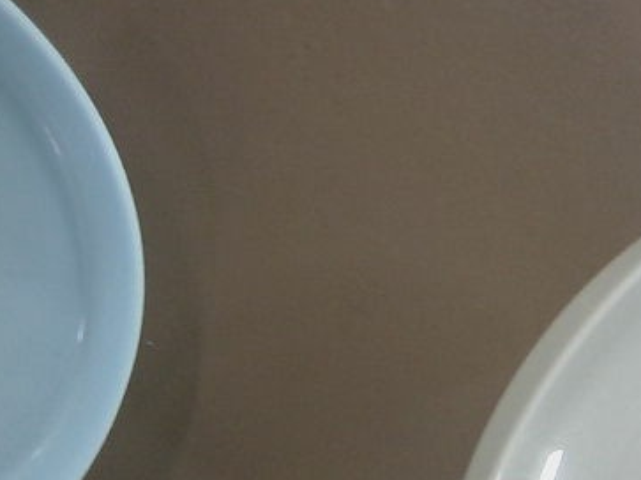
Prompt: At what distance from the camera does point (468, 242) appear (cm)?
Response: It's roughly 26.1 cm from the lens.

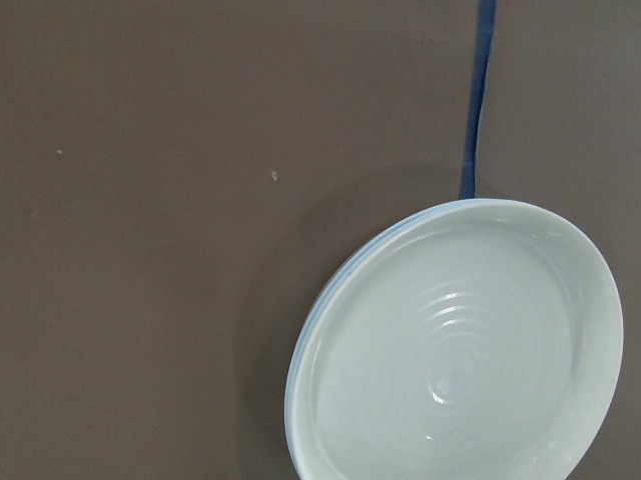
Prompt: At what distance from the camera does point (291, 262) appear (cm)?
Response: It's roughly 21.8 cm from the lens.

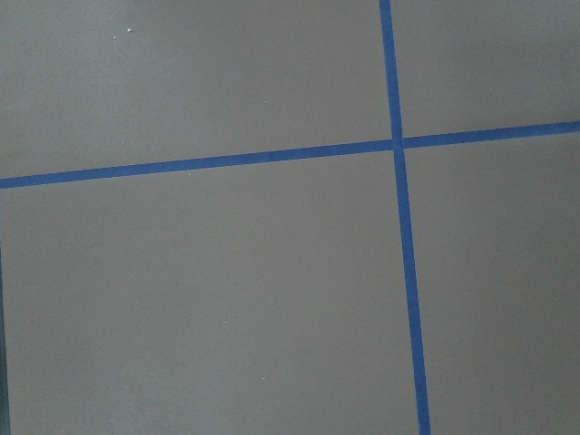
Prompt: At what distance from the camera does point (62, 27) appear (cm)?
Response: It's roughly 44.1 cm from the lens.

